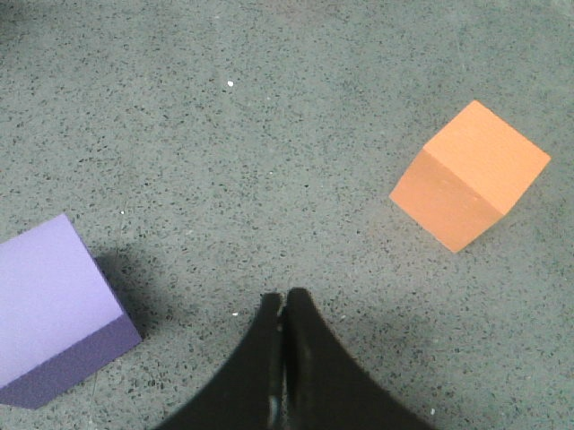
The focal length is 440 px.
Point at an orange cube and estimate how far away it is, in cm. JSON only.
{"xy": [473, 170], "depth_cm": 26.2}
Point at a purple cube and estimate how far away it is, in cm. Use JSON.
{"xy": [65, 324], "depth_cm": 19.2}
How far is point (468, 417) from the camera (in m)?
0.256
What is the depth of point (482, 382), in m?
0.266
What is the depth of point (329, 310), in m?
0.272
